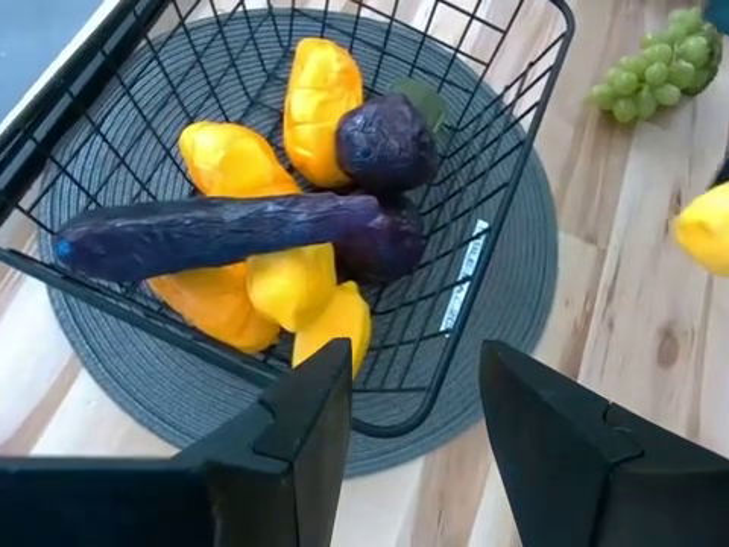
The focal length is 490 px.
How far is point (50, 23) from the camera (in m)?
0.378
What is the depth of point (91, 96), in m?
0.355
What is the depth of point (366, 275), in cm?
32.1
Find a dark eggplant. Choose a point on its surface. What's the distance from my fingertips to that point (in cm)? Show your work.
Where the fingertips would meet: at (426, 364), depth ≈ 11.0 cm
Dark eggplant: at (138, 242), depth ≈ 24.4 cm
Ahead = object depth − fingertip depth = 24.4 − 11.0 = 13.4 cm
Right of the fingertips ≈ -13.0 cm
Down from the fingertips ≈ -3.7 cm
Distance = √(ahead² + right² + down²) = √(13.4² + (-13.0)² + (-3.7)²) = 19.0 cm
